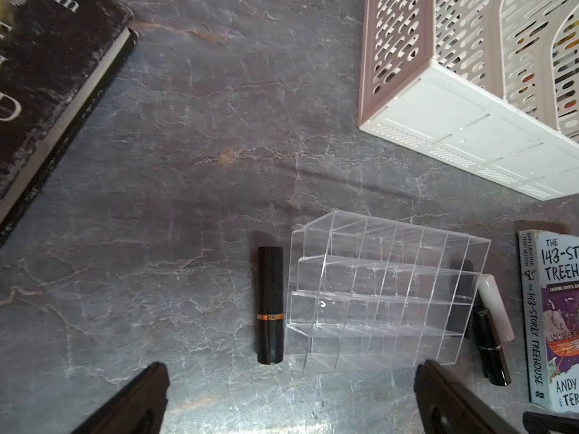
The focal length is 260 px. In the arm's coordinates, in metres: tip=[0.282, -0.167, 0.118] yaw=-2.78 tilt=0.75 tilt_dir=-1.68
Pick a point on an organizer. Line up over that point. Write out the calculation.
Organizer: pixel (383, 280)
Spot straight below the gripper: (236, 326)
Error right in the picture ≈ 0.139 m
Error up in the picture ≈ 0.032 m
Picture right, in the arm's axes = (cos(yaw), sin(yaw)) = (cos(-2.78), sin(-2.78)) = (-0.935, -0.354)
Picture up, in the arm's axes = (-sin(yaw), cos(yaw)) = (0.354, -0.935)
Move = error right × picture right + error up × picture up = 0.139 × (-0.935, -0.354) + 0.032 × (0.354, -0.935) = (-0.119, -0.079) m
Target = tip + move = (0.282, -0.167) + (-0.119, -0.079) = (0.163, -0.246) m
Distance to move = √((-0.119)² + (-0.079)²) = 0.143 m
Already lined up (within 0.02 m)? 0.143 ≥ 0.02, so no
